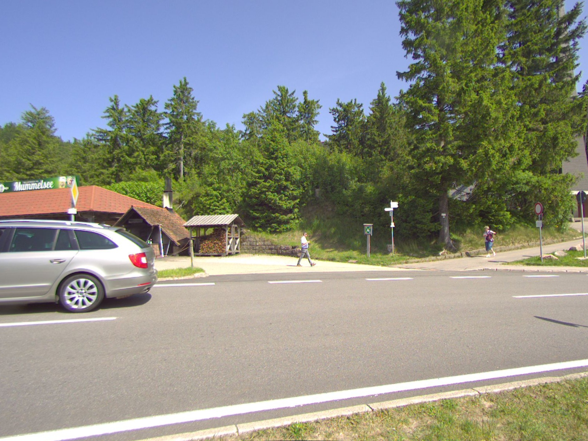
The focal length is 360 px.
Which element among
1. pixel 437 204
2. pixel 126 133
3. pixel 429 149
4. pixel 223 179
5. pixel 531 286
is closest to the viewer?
pixel 531 286

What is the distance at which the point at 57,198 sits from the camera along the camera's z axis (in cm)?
2973

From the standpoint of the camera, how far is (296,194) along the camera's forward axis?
28.7 m

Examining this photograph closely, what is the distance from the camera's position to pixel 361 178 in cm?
3223

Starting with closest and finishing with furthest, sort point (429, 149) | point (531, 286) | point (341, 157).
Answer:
point (531, 286), point (429, 149), point (341, 157)

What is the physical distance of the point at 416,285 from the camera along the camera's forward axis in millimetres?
8998

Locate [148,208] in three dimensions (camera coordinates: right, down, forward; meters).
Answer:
(-11.21, -0.87, 28.23)

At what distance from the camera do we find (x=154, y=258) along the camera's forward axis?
21.1 ft

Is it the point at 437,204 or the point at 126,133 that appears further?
the point at 126,133

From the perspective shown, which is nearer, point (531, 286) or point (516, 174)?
point (531, 286)

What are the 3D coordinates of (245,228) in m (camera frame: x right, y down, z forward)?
(-3.76, 0.62, 28.17)

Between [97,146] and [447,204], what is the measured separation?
59.9m

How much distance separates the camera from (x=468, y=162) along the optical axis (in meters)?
18.8

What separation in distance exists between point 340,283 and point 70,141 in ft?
262

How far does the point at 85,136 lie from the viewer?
240ft

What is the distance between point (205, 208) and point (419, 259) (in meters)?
17.5

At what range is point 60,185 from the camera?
113ft

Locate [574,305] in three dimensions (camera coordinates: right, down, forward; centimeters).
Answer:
(531, 155, 669)

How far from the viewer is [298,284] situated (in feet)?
29.6

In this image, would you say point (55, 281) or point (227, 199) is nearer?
point (55, 281)

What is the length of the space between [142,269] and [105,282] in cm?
61

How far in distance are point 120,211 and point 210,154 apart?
8455mm

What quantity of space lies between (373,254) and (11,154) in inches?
2408
